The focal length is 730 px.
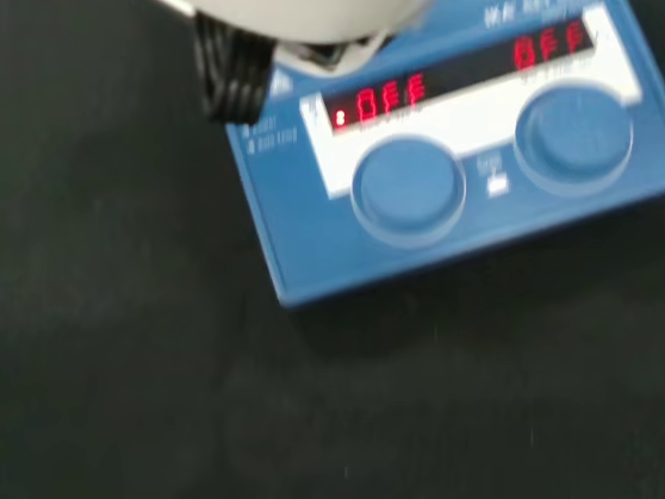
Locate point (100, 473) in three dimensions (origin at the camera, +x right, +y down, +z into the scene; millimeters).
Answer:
(-84, 82, 264)

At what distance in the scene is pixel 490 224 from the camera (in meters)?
0.261

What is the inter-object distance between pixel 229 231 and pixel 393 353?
0.291 ft

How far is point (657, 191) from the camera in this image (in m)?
0.259

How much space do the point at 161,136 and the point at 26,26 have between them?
4.69 inches

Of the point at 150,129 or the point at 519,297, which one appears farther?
the point at 150,129

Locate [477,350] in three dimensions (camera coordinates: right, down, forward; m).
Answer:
(0.053, 0.037, 0.269)

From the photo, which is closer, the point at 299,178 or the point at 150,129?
the point at 299,178

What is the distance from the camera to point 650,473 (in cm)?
24.2

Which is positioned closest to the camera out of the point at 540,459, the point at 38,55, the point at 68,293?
the point at 540,459

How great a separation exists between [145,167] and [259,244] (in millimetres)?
71

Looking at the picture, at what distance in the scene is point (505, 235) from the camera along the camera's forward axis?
26.1 centimetres

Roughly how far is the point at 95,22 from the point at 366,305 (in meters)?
0.223

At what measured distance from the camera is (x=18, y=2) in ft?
1.316

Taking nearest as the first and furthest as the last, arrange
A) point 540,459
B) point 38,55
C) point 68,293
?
point 540,459 < point 68,293 < point 38,55

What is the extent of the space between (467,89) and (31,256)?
19.5 cm

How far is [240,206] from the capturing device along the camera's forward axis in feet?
1.022

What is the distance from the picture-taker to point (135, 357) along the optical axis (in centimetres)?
28.5

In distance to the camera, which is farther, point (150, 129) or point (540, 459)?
point (150, 129)

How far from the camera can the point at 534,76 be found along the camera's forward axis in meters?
0.275

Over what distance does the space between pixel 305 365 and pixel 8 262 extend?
0.461 feet

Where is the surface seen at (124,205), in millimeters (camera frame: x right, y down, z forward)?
(-92, -20, 321)

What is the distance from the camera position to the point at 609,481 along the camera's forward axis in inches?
9.53
